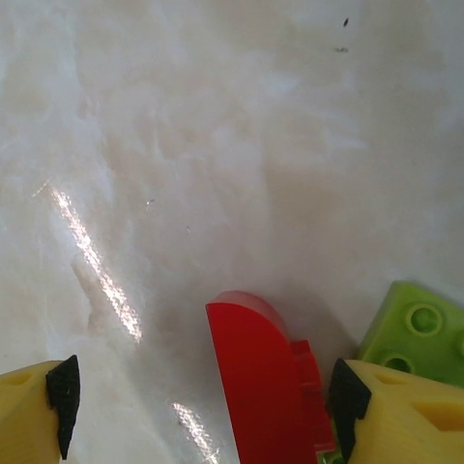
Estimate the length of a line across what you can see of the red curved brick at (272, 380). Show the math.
True size ≈ 2.5 cm
Edge pixels: (224, 391), (318, 370)
Size in the image = √((318 − 224)² + (391 − 370)²) = 96 px
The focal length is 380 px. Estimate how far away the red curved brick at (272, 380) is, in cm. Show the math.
Distance = focal length × true size / size in the image = 380 × 2.5 / 96 = 9.9 cm
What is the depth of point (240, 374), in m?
0.098
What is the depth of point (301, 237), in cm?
12.6
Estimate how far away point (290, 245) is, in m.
0.126
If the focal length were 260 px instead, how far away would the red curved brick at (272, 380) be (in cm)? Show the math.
Distance = focal length × true size / size in the image = 260 × 2.5 / 96 = 6.8 cm
